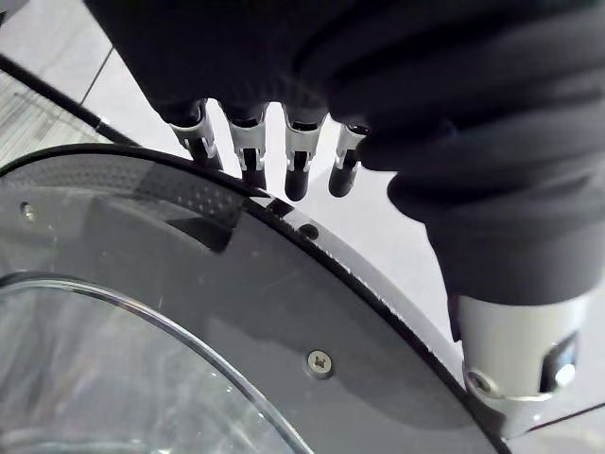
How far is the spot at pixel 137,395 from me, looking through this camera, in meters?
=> 0.166m or so.
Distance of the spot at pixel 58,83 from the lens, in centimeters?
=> Somewhere near 89.2cm.
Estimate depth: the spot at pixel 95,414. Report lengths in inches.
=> Its depth is about 7.2in.
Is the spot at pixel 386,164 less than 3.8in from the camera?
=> Yes
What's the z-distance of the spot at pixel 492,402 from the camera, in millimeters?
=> Roughly 73mm.
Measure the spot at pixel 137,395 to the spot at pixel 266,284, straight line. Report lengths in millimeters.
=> I get 135mm.
